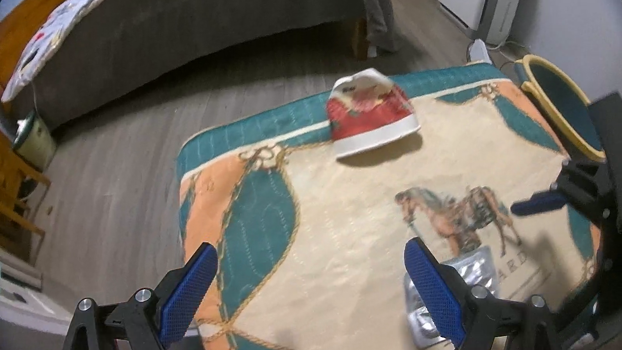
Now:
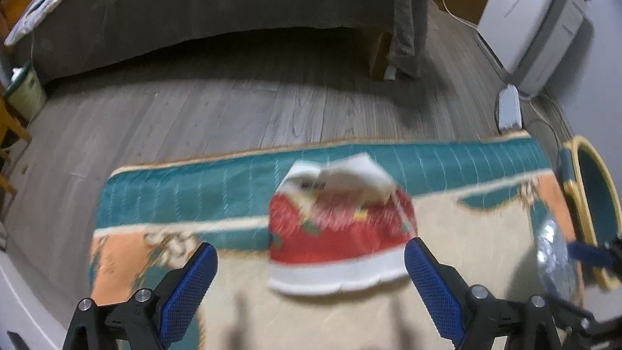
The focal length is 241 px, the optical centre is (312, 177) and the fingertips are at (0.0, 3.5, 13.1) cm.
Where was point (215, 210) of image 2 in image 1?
[289, 127]
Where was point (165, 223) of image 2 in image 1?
[254, 142]
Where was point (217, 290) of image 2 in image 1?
[302, 172]
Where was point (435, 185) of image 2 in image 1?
[418, 93]
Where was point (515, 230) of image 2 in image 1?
[485, 113]
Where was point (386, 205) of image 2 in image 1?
[390, 94]
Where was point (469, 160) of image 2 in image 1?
[438, 78]
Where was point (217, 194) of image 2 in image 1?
[287, 119]
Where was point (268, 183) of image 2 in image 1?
[318, 103]
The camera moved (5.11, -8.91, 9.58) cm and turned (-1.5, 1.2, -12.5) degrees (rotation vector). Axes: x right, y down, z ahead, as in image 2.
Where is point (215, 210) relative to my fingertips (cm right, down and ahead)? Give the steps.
Match in image 1: (289, 127)
Lens distortion: small
Without the rotation = (289, 127) rotated by (1.5, -1.2, 12.5) degrees = (296, 116)
Shift in y = 116 - 210 = -94 px
Pixels from centre = 116 - 177 = -61 px
Depth = (focal length * move down - pixels from centre * move ahead) / shift = (241 * (-8.91) - (-61) * 9.58) / (-94) = (-2147.31 - (-584.38)) / (-94) = -1562.93 / (-94) = 16.6 cm
Right of the camera ~ -7.2 cm
Down from the camera ~ 2.5 cm
From the fingertips = (right, down, depth) - fingertips = (-7.2, 2.5, 16.6) - (0.0, 3.5, 13.1) = (-7.2, -1.0, 3.5) cm
Would closing now pinch that exact spot? no
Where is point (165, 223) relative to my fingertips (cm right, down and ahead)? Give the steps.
Match in image 1: (254, 142)
Lens distortion: too large to triangulate
Depth ~ 15.1 cm
Right of the camera ~ -10.8 cm
Down from the camera ~ 3.4 cm
From the fingertips = (right, down, depth) - fingertips = (-10.8, 3.4, 15.1) - (0.0, 3.5, 13.1) = (-10.8, -0.1, 2.0) cm
Would closing now pinch that exact spot? no
